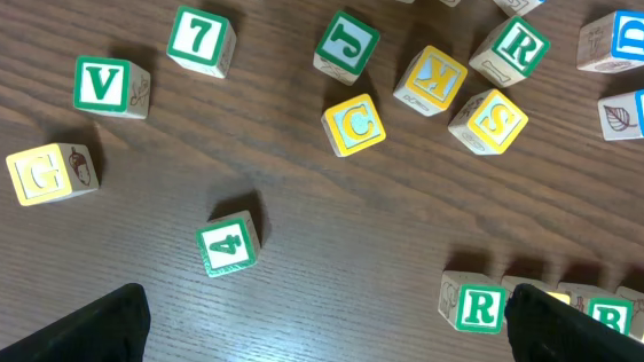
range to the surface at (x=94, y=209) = 24 cm.
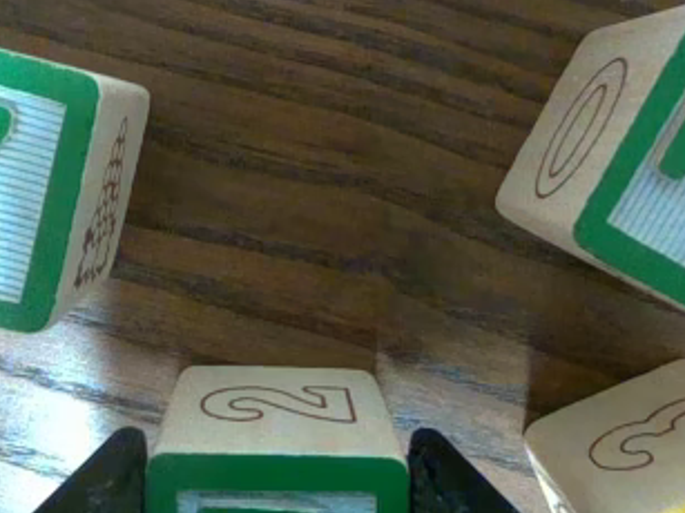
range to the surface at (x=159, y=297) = 11 cm.
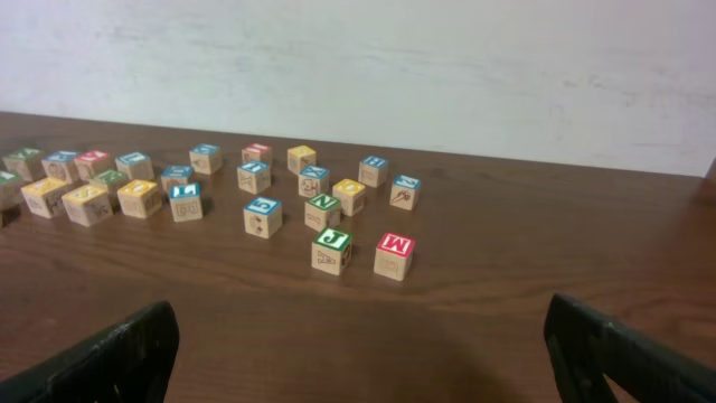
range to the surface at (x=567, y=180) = 56 cm.
